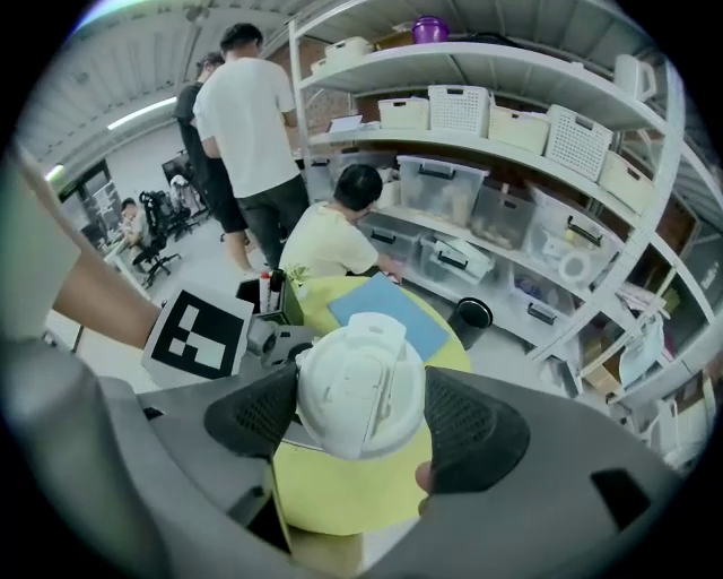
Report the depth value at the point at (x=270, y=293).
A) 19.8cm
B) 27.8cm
B) 27.8cm

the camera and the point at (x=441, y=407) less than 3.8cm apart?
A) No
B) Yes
A) No

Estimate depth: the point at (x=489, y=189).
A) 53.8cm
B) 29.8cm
A) 53.8cm

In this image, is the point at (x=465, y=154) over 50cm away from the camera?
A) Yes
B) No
A) Yes

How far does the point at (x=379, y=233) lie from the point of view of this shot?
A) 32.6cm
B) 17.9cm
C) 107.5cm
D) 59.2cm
C) 107.5cm

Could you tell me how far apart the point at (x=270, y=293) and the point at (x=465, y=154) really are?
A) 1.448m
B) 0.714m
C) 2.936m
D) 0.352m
A) 1.448m

